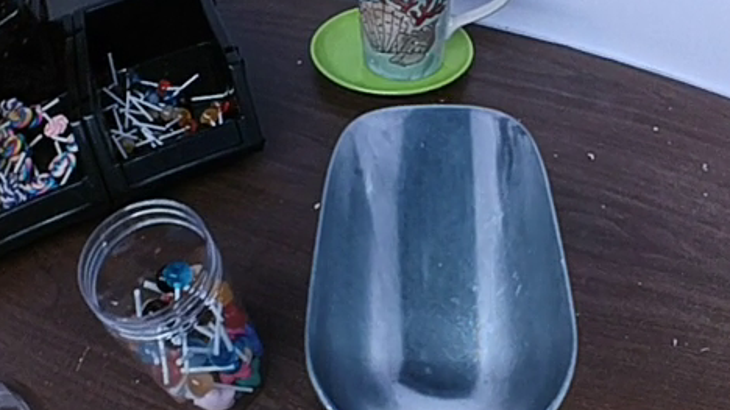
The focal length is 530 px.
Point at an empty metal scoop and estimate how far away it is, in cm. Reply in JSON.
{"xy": [442, 268], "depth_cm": 14.0}
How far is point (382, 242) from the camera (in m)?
0.140
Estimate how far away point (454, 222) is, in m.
0.146
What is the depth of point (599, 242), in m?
0.372
